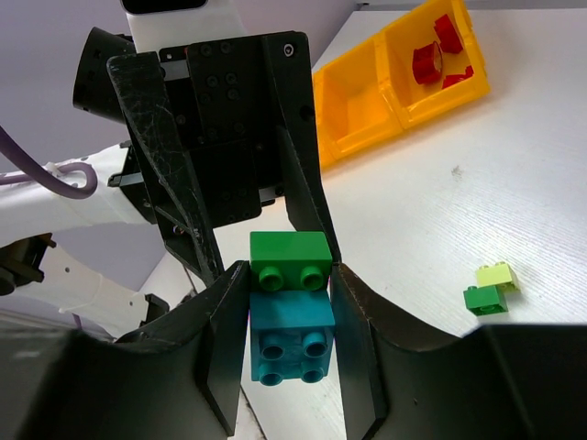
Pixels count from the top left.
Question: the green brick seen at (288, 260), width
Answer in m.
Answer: 0.031 m

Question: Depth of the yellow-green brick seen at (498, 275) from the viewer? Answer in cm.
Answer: I'd estimate 35.5 cm.

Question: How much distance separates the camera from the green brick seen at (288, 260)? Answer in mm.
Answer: 138 mm, roughly.

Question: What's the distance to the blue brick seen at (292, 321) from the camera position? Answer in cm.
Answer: The depth is 13.0 cm.

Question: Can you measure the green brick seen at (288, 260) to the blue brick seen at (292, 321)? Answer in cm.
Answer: Somewhere around 2.2 cm.

